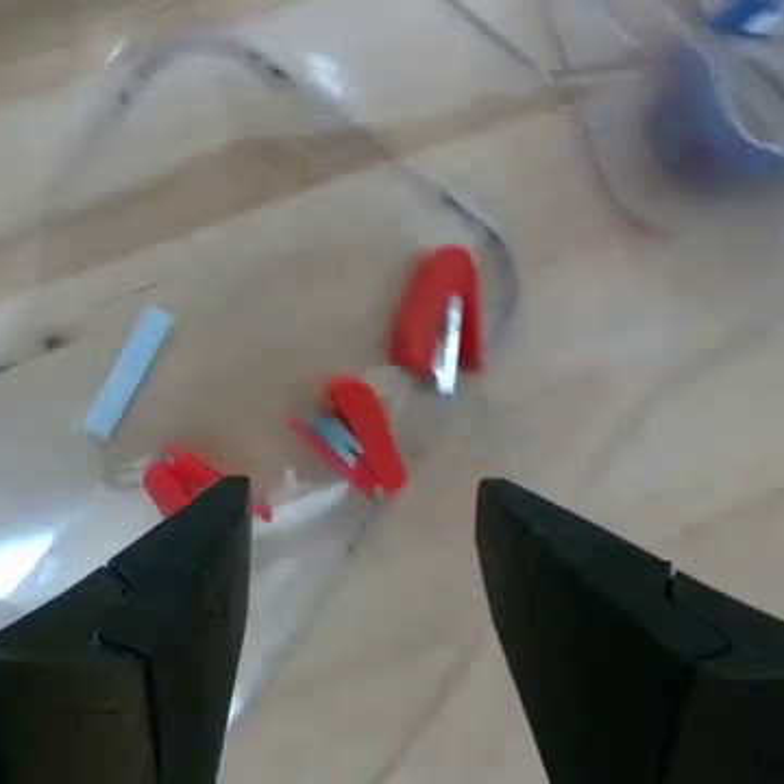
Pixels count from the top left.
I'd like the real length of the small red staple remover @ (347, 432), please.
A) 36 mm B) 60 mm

A

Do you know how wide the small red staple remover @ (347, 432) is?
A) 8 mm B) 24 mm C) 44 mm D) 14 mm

B

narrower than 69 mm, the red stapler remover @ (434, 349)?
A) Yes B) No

A

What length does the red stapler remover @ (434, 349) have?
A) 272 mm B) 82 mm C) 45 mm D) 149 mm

C

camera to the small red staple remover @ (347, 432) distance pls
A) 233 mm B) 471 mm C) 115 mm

A

